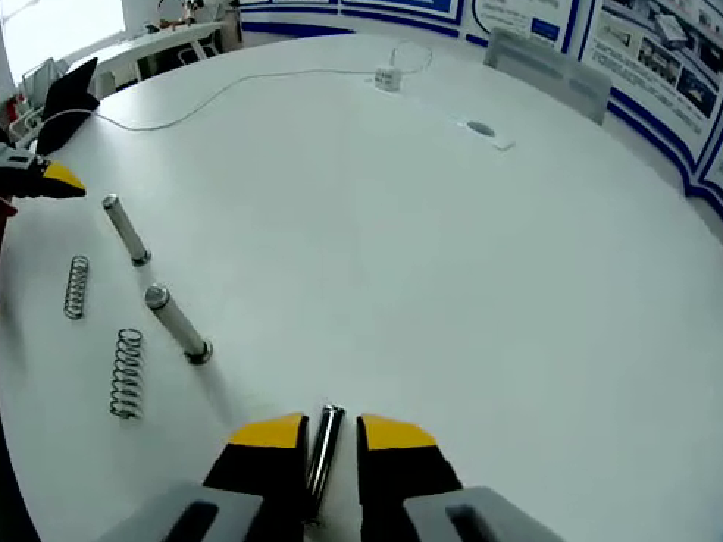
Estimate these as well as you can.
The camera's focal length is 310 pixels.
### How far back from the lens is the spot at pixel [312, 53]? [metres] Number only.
0.591

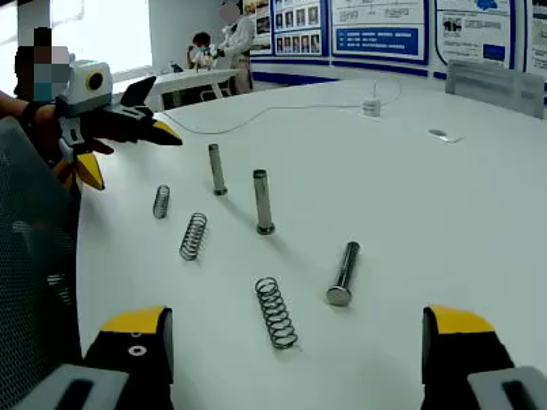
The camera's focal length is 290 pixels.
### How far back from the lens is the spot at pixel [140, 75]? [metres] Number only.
3.681

